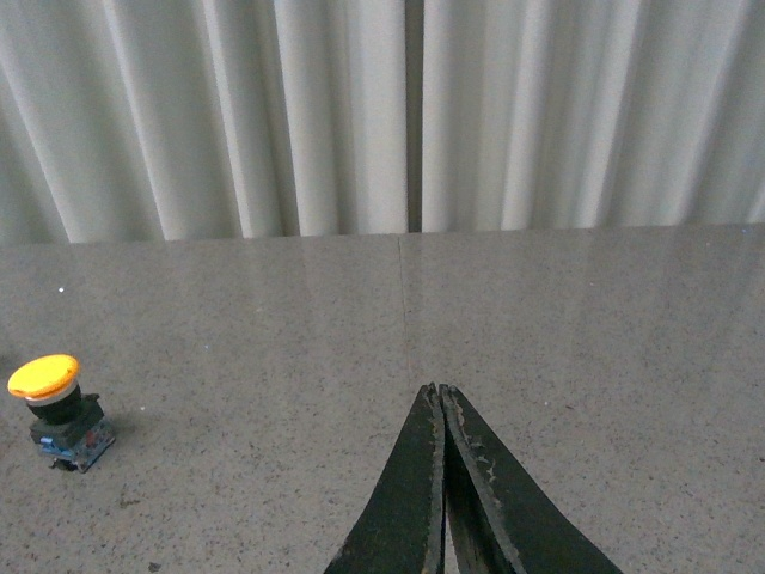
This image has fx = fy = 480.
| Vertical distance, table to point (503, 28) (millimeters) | 264 |
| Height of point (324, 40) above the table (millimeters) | 254 |
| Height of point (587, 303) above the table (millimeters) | 0 |
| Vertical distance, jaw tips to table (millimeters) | 205 |
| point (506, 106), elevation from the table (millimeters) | 172 |
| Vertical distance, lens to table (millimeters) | 275 |
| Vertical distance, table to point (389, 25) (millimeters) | 270 |
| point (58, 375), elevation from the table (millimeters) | 76 |
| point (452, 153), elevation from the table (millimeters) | 112 |
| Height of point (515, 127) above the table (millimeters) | 147 |
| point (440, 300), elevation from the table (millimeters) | 0 |
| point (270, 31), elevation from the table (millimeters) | 266 |
